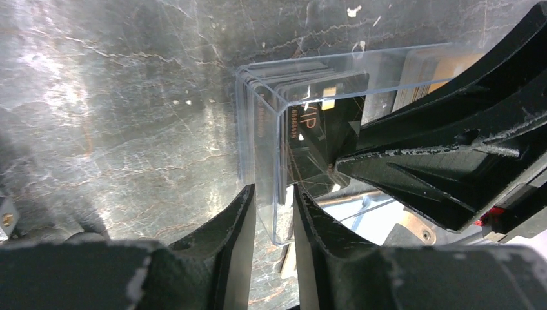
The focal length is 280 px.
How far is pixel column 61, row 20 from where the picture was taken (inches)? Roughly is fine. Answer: around 5 inches
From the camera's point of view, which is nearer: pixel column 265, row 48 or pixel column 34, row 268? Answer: pixel column 34, row 268
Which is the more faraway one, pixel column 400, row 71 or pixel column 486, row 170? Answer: pixel column 400, row 71
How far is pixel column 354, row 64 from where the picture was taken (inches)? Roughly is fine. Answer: around 8 inches
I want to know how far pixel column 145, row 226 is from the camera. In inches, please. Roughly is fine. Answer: around 8 inches
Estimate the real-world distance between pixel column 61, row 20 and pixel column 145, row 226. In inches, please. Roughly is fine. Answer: around 5 inches
